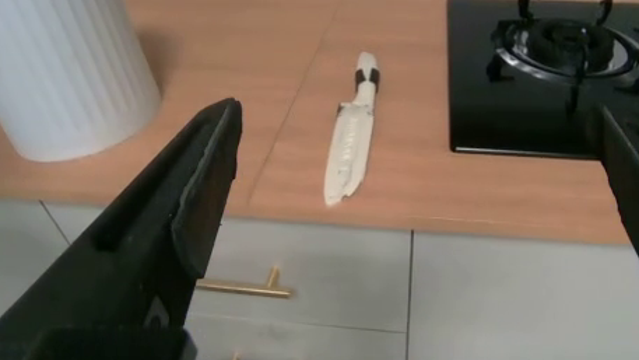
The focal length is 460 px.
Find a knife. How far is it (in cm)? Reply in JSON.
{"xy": [353, 136], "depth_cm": 44.8}
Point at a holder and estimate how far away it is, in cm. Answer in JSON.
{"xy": [42, 39], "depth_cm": 41.2}
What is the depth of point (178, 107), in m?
0.520
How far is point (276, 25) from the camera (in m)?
0.664
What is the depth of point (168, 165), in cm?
9.4
